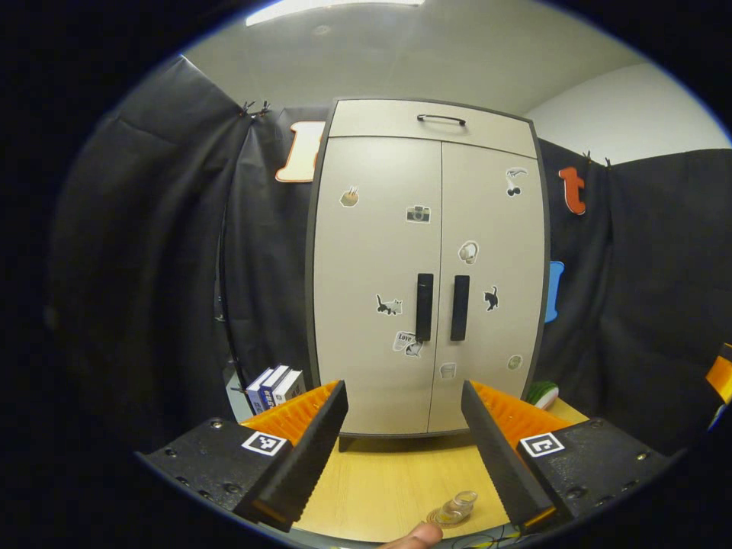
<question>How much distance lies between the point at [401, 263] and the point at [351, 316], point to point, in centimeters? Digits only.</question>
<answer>14.2</answer>
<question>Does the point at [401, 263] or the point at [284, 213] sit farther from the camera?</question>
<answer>point at [284, 213]</answer>
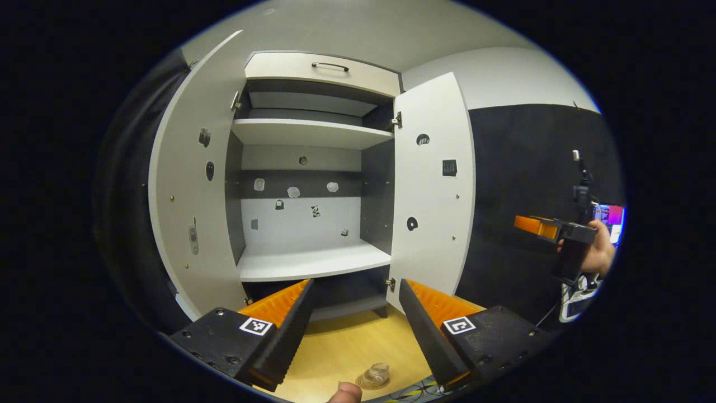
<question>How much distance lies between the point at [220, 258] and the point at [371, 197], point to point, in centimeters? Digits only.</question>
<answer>53.6</answer>
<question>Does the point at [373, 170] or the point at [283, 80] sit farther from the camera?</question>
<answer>point at [373, 170]</answer>
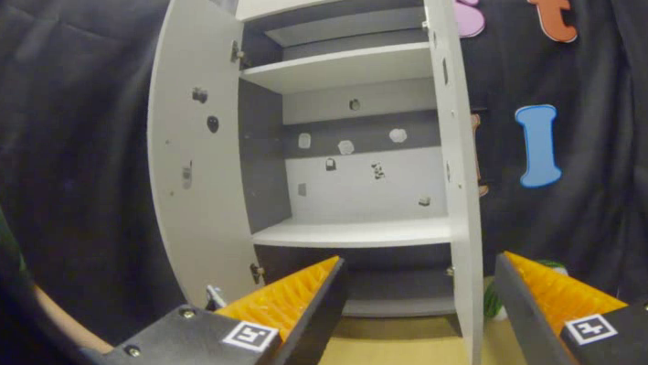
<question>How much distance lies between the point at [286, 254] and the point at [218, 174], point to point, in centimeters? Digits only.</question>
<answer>37.4</answer>
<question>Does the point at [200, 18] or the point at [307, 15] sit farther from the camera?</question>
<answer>point at [307, 15]</answer>
